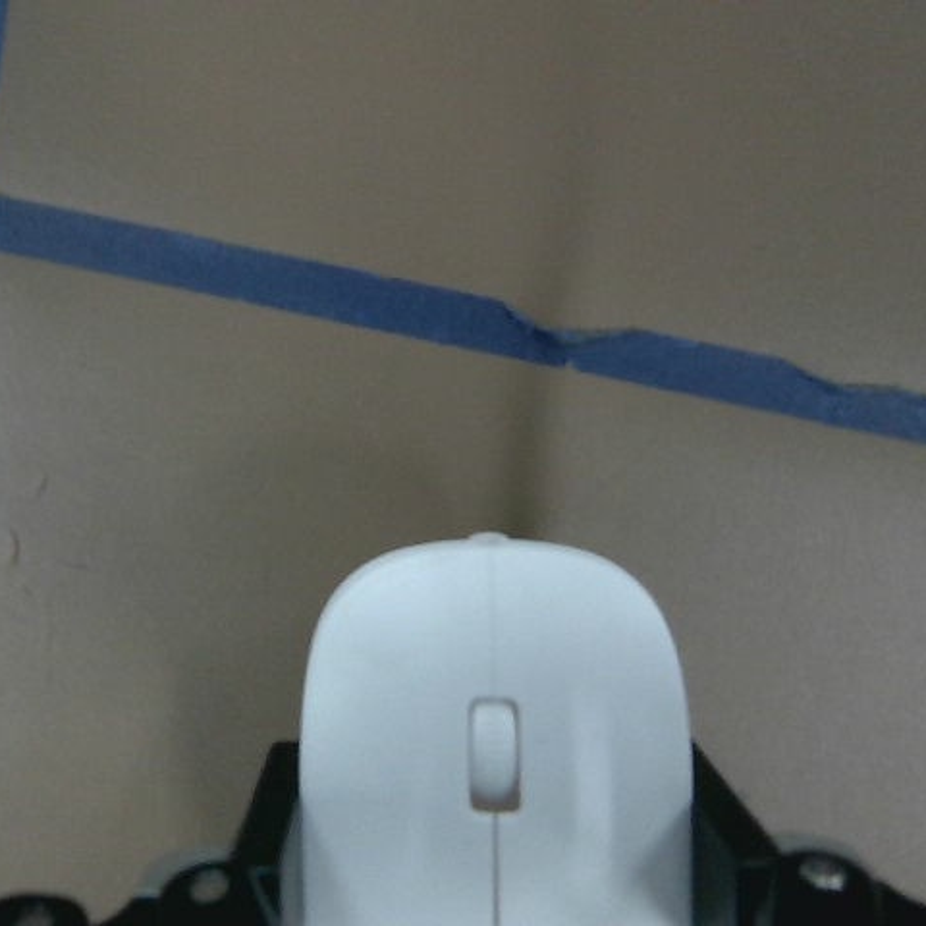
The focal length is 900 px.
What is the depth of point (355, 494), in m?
0.17
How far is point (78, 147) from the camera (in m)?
0.16
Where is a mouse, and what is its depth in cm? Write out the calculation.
Pixel: (498, 776)
Edge pixels: (301, 729), (687, 729)
Size in the image = 687 - 301 = 386 px
Physical size ~ 5.7 cm
Depth = focal length * physical size / size in the image = 900 * 5.7 / 386 = 13.3 cm
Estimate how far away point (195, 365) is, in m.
0.17
